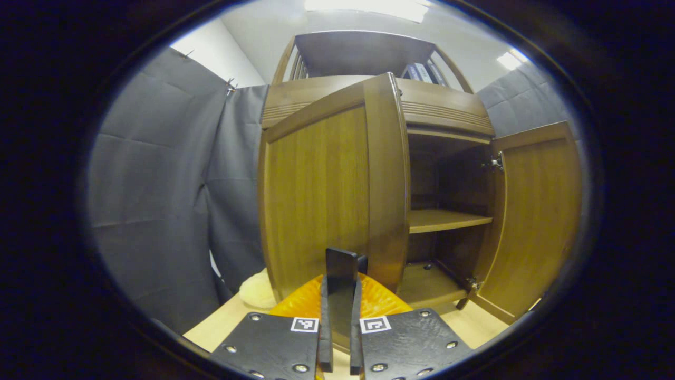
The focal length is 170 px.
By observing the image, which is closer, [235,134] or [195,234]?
[195,234]

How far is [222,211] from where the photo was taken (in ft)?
2.948

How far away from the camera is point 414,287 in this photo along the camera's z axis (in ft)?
1.596

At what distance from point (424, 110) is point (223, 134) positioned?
1.198 meters

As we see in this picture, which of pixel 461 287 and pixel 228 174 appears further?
pixel 228 174

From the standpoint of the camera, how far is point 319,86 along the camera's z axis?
33.8cm

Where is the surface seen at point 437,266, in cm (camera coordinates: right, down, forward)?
(46.4, 39.3, 61.2)

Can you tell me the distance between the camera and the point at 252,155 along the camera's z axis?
37.89 inches

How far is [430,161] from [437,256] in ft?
1.659

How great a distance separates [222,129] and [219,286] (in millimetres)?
1267

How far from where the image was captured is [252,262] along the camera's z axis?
0.936 m

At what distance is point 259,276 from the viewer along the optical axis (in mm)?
579

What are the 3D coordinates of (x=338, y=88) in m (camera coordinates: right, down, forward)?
(0.003, -0.279, 0.334)

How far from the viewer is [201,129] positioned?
2.508ft

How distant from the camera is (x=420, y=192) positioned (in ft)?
2.181

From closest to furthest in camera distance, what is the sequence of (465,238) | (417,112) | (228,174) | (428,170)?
(417,112)
(465,238)
(428,170)
(228,174)

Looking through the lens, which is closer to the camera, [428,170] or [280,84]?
[280,84]

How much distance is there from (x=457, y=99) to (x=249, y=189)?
1.125 meters

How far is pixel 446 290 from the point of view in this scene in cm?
41.4

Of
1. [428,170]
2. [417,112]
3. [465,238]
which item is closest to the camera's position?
[417,112]

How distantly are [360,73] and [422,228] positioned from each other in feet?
2.945

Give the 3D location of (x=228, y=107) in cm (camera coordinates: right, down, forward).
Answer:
(-84.3, -73.6, 94.6)

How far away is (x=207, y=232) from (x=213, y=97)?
108.7cm
